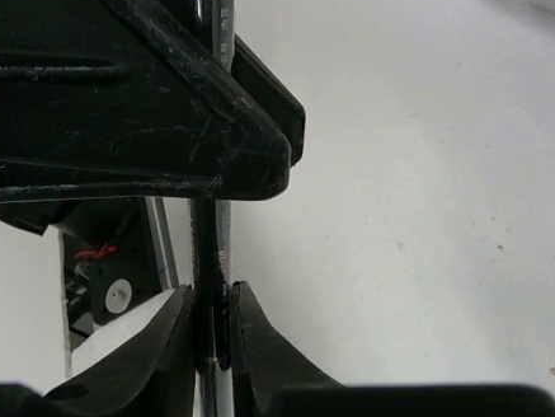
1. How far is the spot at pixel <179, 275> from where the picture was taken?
Depth: 39.9 cm.
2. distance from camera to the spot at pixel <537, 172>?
It's about 29.8 cm away.
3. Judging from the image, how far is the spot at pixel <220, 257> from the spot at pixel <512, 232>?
Estimated: 22.4 cm.
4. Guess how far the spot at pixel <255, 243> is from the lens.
37.3 cm or so.
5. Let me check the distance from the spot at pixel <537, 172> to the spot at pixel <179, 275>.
Around 25.9 cm.
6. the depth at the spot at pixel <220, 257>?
The depth is 11.9 cm.
